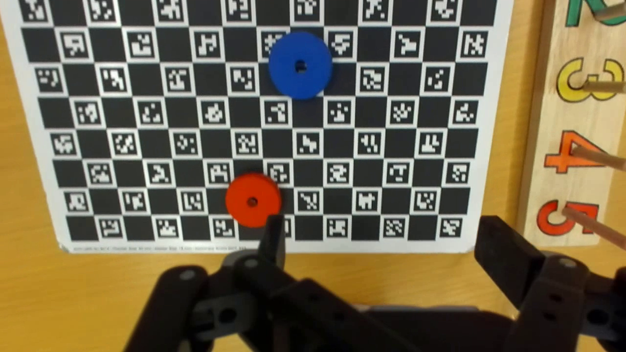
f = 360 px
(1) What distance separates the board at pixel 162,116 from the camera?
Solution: Roughly 22.9 cm from the viewpoint.
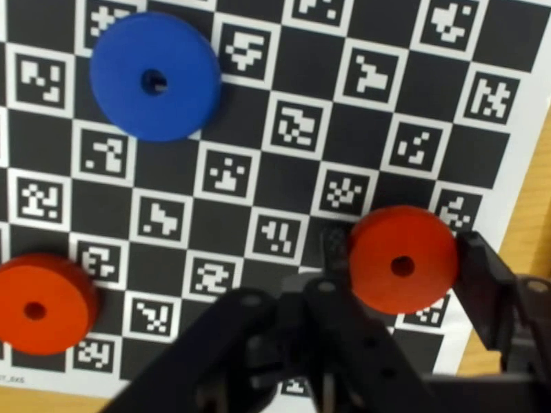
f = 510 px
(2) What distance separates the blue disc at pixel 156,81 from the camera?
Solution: Roughly 15.5 cm from the viewpoint.
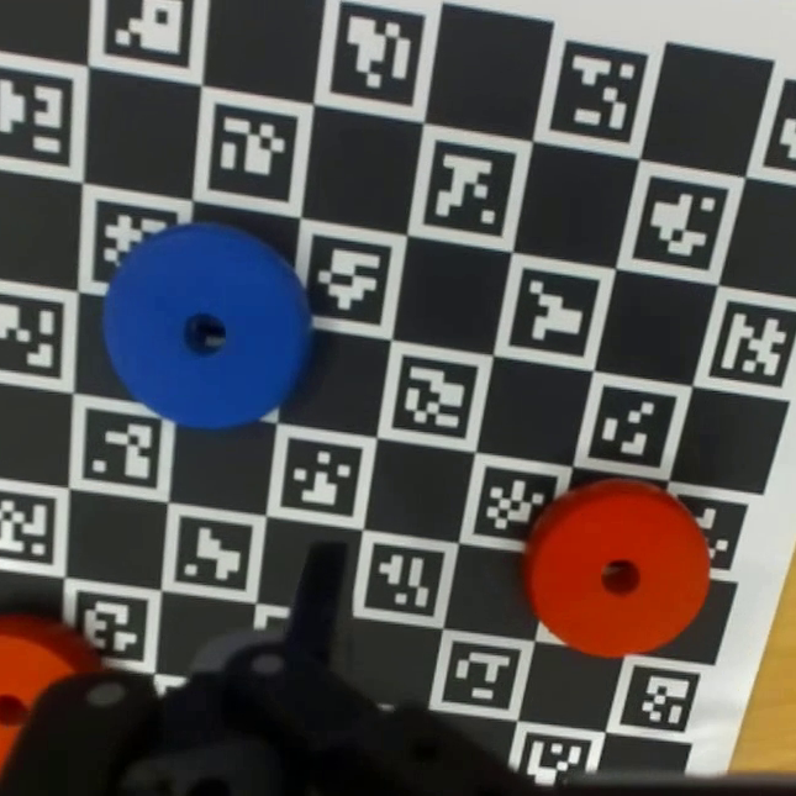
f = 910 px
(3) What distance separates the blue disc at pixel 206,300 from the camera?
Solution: Roughly 16.2 cm from the viewpoint.
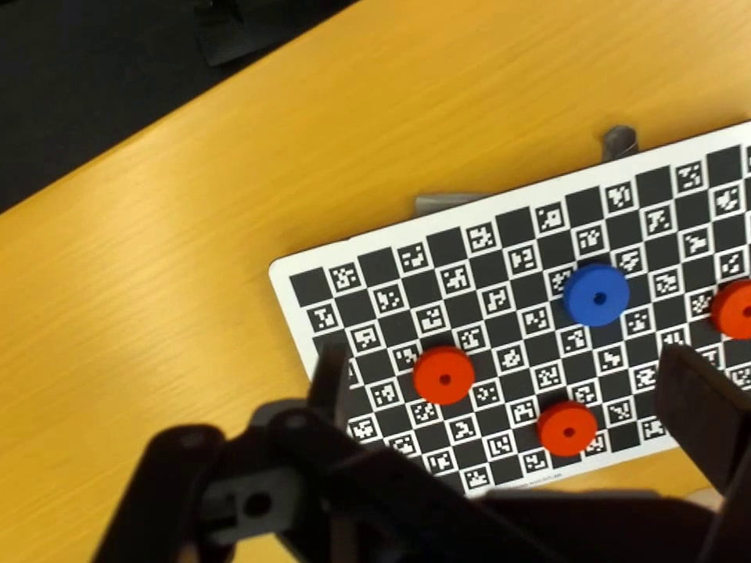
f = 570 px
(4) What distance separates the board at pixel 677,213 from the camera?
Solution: Roughly 32.5 cm from the viewpoint.
